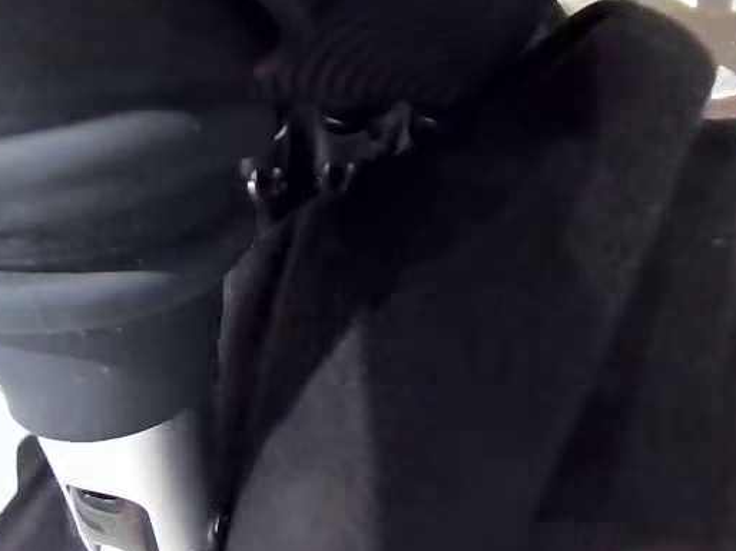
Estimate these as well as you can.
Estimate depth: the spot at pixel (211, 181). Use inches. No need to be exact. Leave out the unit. 2
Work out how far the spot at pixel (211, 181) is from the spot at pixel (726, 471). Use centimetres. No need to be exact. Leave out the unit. 8
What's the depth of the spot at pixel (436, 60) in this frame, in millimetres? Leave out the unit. 66
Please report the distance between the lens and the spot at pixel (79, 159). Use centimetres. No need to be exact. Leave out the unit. 4
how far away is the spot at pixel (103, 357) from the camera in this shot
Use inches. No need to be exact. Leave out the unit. 2
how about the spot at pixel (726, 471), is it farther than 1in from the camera Yes
